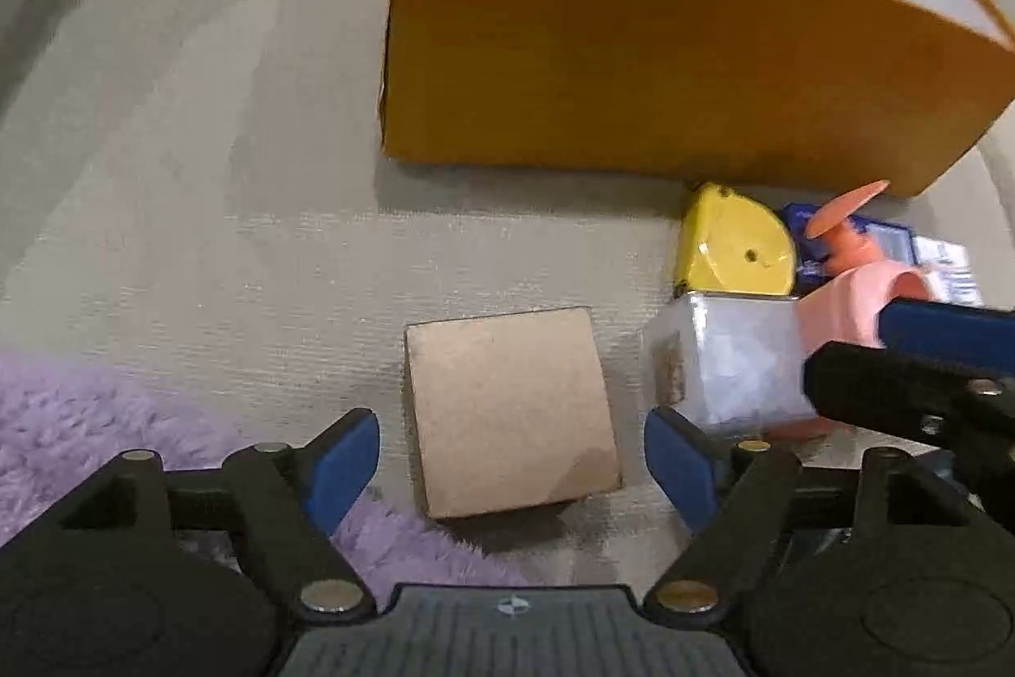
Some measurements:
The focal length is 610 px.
Operator: What's the actual width across the small cardboard box (cm)?
Robot: Roughly 5.8 centimetres.
Operator: ok so the sofa seat and the purple fluffy throw, which one is further away from the camera in this shot
Robot: The sofa seat.
Operator: How far would I have to move to get from the sofa seat seen at (186, 140) to the purple fluffy throw seen at (7, 448) in a straight line (cm)?
Robot: Roughly 15.6 centimetres.
Operator: Range to the small cardboard box (cm)?
Robot: Roughly 17.3 centimetres.
